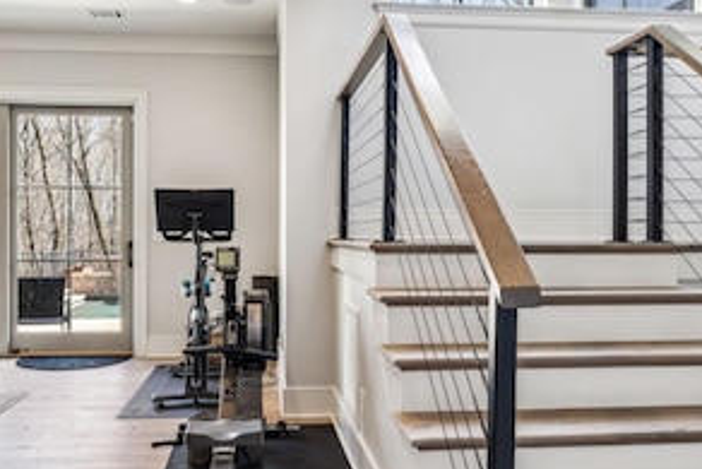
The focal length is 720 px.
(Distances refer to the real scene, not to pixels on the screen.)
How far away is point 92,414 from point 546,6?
12.1ft

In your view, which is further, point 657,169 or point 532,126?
point 532,126

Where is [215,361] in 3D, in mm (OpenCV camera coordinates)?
(-1010, 942, 5251)

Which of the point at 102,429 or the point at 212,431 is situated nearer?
the point at 212,431

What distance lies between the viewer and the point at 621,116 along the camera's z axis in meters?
3.29

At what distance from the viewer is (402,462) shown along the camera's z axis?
230 centimetres

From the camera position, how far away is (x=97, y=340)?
21.0 ft

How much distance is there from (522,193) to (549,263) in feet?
4.54

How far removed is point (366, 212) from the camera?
172 inches

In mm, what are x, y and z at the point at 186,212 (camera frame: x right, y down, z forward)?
(-1079, -138, 4635)

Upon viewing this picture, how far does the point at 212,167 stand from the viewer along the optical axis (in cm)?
632

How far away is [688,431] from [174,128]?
5079 mm

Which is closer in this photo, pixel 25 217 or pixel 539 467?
pixel 539 467

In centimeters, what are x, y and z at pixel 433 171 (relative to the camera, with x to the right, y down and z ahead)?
(46, -35, 404)

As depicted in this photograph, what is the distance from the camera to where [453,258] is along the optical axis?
2.89m

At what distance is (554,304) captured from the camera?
2.62 m

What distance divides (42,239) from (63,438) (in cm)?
305

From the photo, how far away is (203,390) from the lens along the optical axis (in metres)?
4.49

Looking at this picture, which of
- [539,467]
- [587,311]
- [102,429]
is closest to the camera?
[539,467]

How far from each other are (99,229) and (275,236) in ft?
5.20

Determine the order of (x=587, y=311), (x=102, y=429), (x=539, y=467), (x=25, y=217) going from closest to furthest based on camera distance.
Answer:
(x=539, y=467) < (x=587, y=311) < (x=102, y=429) < (x=25, y=217)

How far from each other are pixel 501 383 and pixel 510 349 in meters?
0.07

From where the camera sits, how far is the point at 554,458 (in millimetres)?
2121
